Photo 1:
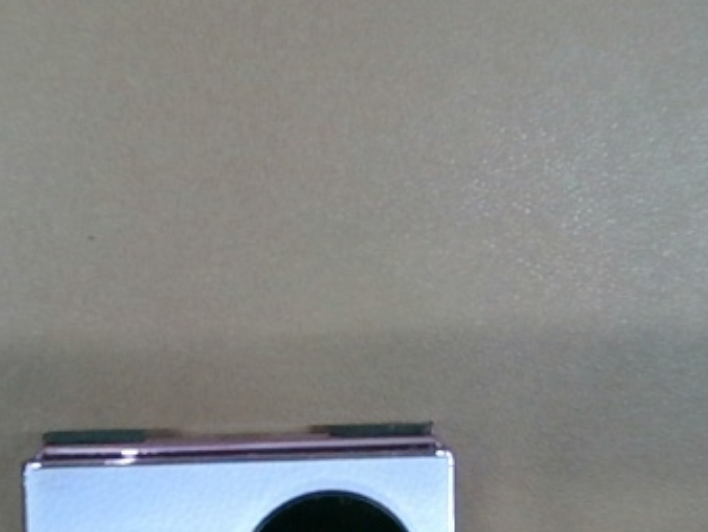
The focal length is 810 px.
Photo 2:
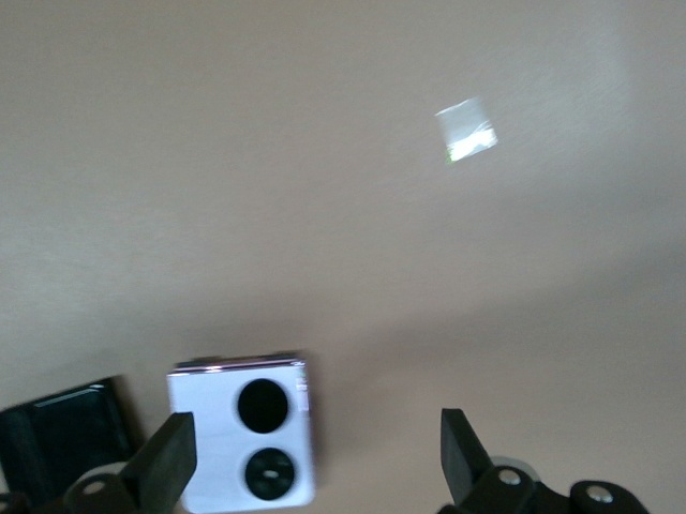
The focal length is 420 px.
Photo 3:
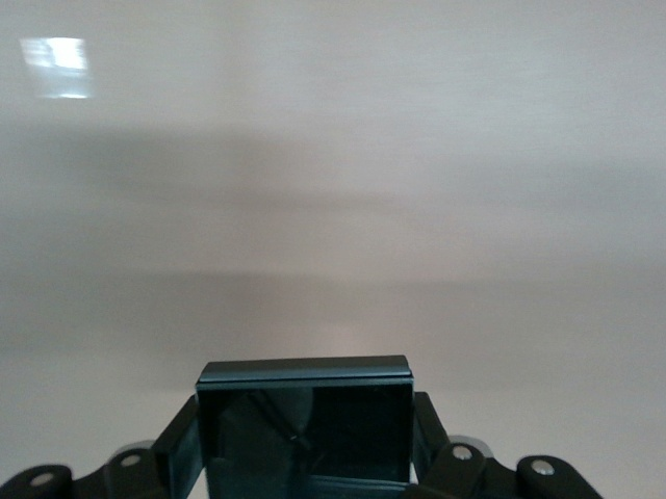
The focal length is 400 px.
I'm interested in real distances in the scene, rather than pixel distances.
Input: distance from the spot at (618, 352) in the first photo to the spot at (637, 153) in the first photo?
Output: about 4 cm
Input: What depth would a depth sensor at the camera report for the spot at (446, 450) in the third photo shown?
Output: about 11 cm
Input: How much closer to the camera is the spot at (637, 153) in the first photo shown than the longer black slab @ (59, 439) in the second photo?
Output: 7 cm
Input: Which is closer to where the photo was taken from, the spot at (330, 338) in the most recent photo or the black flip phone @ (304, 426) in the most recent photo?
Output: the black flip phone @ (304, 426) in the most recent photo
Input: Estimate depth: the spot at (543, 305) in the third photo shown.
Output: about 29 cm
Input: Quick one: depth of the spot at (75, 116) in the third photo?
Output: about 23 cm
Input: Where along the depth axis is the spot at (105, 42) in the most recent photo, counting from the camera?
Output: about 22 cm
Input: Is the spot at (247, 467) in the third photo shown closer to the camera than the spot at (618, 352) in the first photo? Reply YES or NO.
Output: YES
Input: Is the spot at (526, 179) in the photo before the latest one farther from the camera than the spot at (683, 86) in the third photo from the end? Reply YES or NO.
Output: YES
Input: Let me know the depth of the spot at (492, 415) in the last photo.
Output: about 32 cm
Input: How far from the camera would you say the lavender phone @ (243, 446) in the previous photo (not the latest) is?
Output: about 23 cm
